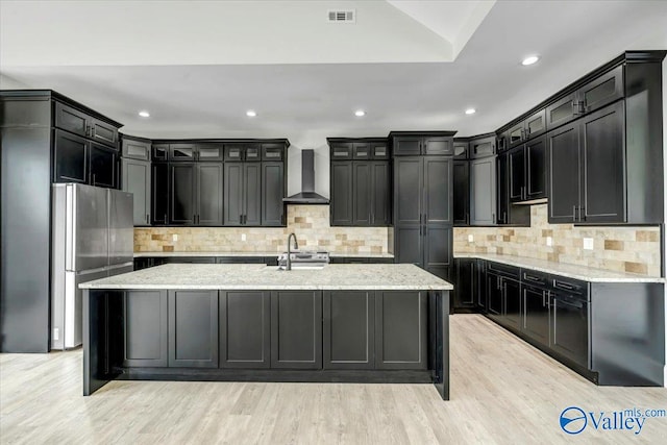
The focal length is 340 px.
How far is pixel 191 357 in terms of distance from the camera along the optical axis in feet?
9.23

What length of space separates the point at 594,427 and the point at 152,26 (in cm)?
469

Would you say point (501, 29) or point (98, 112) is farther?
point (98, 112)

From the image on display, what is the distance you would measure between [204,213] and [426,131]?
3644 millimetres

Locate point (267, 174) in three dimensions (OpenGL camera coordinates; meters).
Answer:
(-1.05, 0.76, -5.38)

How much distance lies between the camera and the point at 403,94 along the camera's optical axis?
3.77 metres

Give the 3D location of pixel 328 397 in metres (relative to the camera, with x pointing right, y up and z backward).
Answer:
(-0.04, -1.34, -2.59)

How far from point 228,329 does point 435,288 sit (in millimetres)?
1701

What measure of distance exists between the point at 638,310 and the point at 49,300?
550 centimetres

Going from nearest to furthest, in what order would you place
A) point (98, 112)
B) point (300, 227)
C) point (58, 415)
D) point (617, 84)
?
point (58, 415), point (617, 84), point (98, 112), point (300, 227)

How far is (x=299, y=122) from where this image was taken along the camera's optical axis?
4.91 m

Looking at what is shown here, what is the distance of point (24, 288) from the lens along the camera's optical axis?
3504 millimetres

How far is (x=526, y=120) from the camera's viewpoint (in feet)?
13.8

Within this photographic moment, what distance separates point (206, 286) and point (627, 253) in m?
3.64

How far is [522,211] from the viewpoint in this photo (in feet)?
15.6

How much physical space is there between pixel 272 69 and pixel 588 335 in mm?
3619

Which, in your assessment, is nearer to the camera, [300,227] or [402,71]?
[402,71]

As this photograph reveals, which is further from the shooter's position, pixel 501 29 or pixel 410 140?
pixel 410 140

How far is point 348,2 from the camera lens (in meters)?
3.07

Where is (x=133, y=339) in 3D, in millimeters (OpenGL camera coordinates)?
(-1676, -980, -2840)

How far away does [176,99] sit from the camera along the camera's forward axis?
13.0 ft

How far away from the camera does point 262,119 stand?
4.76 m

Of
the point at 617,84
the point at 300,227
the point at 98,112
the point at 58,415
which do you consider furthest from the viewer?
the point at 300,227
